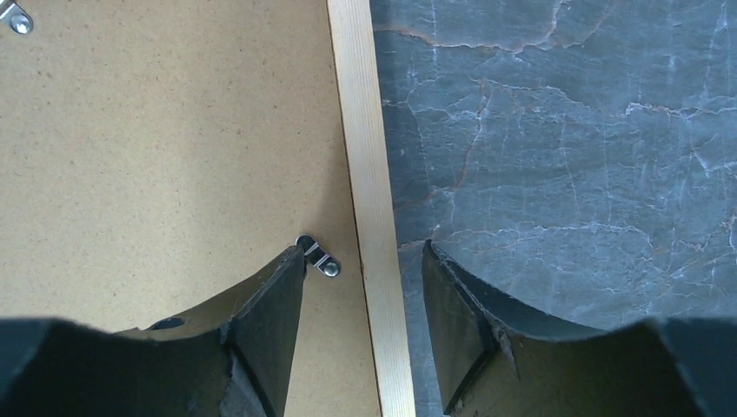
The small metal clip at pixel <318, 256> sits 2.4 cm from the gripper's fingertips.
